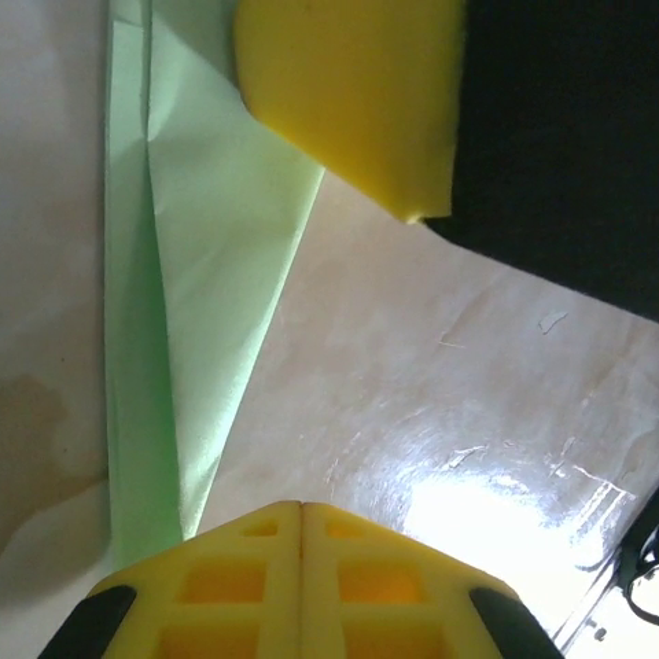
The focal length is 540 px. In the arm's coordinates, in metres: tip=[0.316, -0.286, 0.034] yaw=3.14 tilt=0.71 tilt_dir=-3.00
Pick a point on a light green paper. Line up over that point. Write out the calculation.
Light green paper: at (197, 247)
Where the gripper would land: (243, 483)
Offset right in the image ≈ -0.008 m
Offset up in the image ≈ 0.048 m
Image right, in the arm's axes = (cos(yaw), sin(yaw)) = (cos(3.14), sin(3.14)) = (-1.000, 0.002)
Image up, in the arm's axes = (-sin(yaw), cos(yaw)) = (-0.002, -1.000)
Move = offset right × image right + offset up × image up = -0.008 × (-1.000, 0.002) + 0.048 × (-0.002, -1.000) = (0.008, -0.048) m
Target = tip + move = (0.316, -0.286) + (0.008, -0.048) = (0.324, -0.334) m
Length of the move = √(0.008² + (-0.048)²) = 0.049 m
Lined up before the move (within 0.02 m)? 0.049 ≥ 0.02, so no
